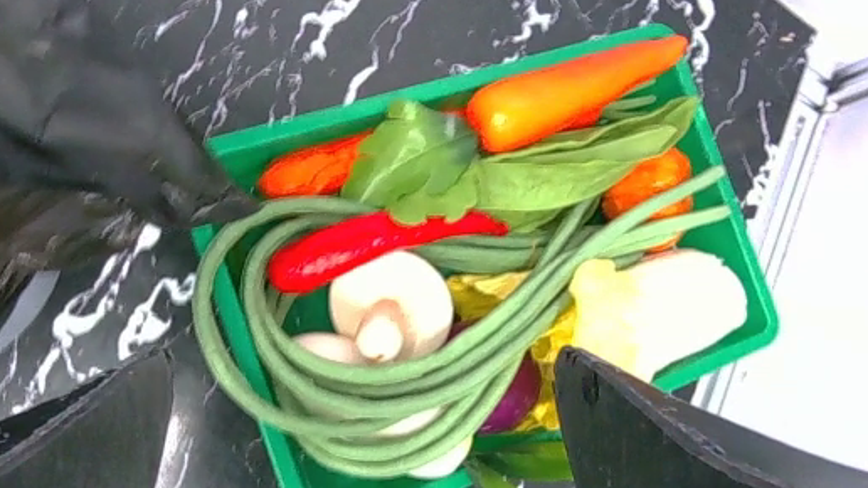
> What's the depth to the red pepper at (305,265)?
0.398 m
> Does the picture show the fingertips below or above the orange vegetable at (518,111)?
below
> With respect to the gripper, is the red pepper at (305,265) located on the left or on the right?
left
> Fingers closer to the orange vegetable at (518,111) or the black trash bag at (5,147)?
the black trash bag
